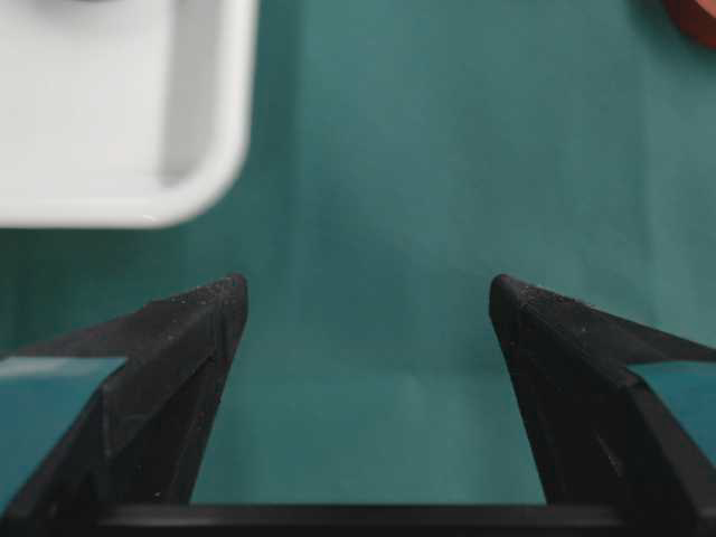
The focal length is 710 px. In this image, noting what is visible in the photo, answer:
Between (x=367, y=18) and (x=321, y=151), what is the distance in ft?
0.19

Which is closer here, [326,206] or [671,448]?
[671,448]

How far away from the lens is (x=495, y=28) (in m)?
0.28

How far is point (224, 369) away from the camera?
149 millimetres

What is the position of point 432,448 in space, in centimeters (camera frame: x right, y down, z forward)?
(3.1, 6.7, 25.8)

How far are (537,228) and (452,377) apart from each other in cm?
6.5

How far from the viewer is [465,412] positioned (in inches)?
10.24

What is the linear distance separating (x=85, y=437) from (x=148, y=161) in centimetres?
20.3

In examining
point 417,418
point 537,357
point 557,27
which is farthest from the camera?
point 557,27

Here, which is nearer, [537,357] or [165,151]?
[537,357]

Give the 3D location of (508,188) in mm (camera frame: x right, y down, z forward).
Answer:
(62, -29, 273)

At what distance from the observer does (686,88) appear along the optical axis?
277 millimetres

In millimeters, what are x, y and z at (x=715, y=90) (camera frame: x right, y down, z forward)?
(144, -68, 276)

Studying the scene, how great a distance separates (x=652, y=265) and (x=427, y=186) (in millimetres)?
89

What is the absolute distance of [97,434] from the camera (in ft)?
0.30

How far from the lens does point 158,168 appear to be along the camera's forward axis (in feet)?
0.91

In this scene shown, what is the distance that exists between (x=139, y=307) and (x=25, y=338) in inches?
1.78

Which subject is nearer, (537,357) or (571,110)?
(537,357)

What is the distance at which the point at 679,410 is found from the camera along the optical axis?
8.9cm

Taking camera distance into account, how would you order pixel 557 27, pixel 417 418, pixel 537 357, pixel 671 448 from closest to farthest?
1. pixel 671 448
2. pixel 537 357
3. pixel 417 418
4. pixel 557 27

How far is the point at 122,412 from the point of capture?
0.327 ft

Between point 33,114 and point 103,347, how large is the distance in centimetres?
20.4

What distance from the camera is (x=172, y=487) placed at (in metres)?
0.12
